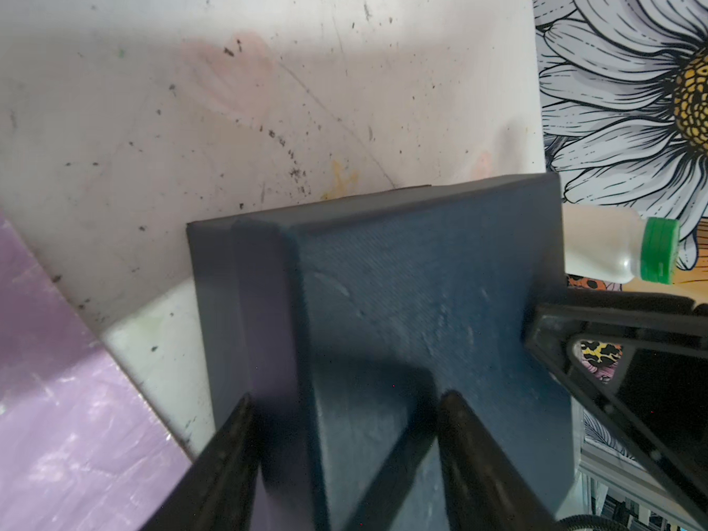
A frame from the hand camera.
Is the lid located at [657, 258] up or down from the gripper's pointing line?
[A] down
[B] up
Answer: A
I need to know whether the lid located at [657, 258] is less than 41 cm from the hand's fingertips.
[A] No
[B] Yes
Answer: B
